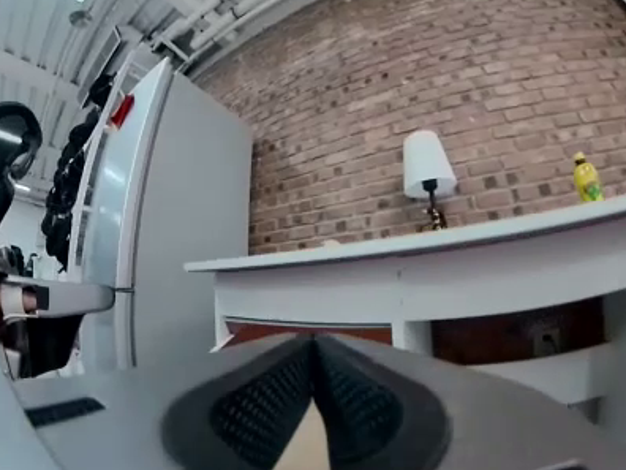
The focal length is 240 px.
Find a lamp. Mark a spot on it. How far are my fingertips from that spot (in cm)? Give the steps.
Where the fingertips would meet: at (303, 324), depth ≈ 10.7 cm
Lamp: at (429, 176), depth ≈ 62.0 cm
Ahead = object depth − fingertip depth = 62.0 − 10.7 = 51.3 cm
Right of the fingertips ≈ 31.3 cm
Down from the fingertips ≈ -15.0 cm
Total distance = √(ahead² + right² + down²) = √(51.3² + 31.3² + (-15.0)²) = 61.9 cm
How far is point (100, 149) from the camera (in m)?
0.925
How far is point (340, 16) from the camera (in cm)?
121.8
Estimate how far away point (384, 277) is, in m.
0.276
